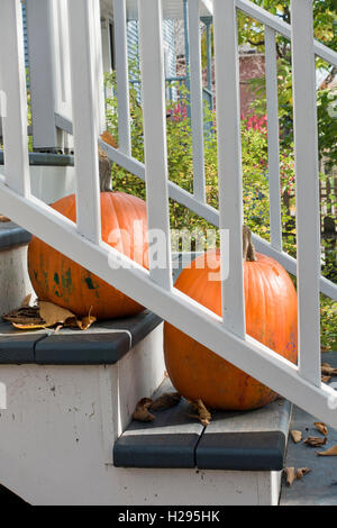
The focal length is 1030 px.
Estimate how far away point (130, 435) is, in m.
1.695
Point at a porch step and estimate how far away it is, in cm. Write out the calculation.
Location: (206, 443)
Edge pixels: (116, 443), (287, 436)
Size in the image = √((287 - 116)² + (443 - 436)²) = 171 px
Actual size ≈ 27.6 cm
Depth = focal length · actual size / size in the image = 1030 · 27.6 / 171 = 166.2 cm
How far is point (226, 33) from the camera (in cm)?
158.8
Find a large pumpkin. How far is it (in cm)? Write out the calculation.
Location: (258, 326)
Edge pixels: (201, 399), (270, 258)
Size in the image = √((270 - 201)² + (399 - 258)²) = 157 px
Actual size ≈ 27.5 cm
Depth = focal length · actual size / size in the image = 1030 · 27.5 / 157 = 180.4 cm
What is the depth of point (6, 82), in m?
1.664
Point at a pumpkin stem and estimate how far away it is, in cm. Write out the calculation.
Location: (105, 172)
Edge pixels: (101, 148), (107, 191)
Size in the image = √((107 - 101)² + (191 - 148)²) = 43 px
Actual size ≈ 8.5 cm
Depth = focal length · actual size / size in the image = 1030 · 8.5 / 43 = 203.6 cm
